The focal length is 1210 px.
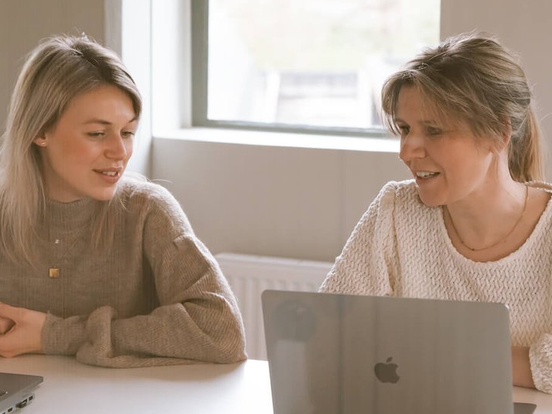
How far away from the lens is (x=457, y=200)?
1.60 m

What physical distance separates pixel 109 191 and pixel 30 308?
203mm

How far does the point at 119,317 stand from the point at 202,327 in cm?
18

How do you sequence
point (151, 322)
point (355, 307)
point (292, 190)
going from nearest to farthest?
point (355, 307), point (151, 322), point (292, 190)

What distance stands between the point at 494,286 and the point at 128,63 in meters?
1.16

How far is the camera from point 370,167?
7.58ft

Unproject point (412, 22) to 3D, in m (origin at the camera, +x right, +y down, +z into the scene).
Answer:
(0.29, -0.39, 2.54)

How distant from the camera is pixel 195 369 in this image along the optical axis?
4.98 ft

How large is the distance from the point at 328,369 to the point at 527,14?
2.44 ft

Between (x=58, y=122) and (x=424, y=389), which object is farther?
(x=58, y=122)

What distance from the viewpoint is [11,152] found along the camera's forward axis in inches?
68.2

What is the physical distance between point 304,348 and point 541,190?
55cm

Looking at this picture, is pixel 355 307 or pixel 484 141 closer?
pixel 355 307

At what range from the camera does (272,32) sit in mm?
2631

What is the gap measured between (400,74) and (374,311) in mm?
552

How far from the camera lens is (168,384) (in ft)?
4.78

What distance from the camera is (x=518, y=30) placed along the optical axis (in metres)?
1.73

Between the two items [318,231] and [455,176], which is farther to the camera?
[318,231]

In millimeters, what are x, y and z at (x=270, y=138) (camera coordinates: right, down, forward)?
(-12, -148, 2591)

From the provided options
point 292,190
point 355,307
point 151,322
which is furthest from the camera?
point 292,190

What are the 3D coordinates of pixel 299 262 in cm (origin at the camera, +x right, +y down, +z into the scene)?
(5, 11, 247)

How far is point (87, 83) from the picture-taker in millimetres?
1715

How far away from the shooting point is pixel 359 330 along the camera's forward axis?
3.73ft
